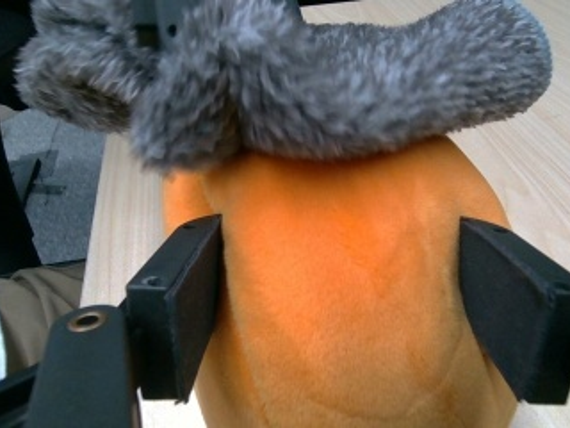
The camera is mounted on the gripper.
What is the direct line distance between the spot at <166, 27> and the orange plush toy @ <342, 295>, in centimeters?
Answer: 7.0
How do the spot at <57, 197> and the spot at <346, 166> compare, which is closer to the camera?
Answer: spot at <346, 166>
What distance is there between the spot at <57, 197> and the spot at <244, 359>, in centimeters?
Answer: 133.5
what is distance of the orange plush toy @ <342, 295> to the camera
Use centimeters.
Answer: 8.0
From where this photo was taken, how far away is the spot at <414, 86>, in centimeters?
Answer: 9.5
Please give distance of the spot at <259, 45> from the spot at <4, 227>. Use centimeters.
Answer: 45.1
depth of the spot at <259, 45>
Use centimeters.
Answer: 8.1
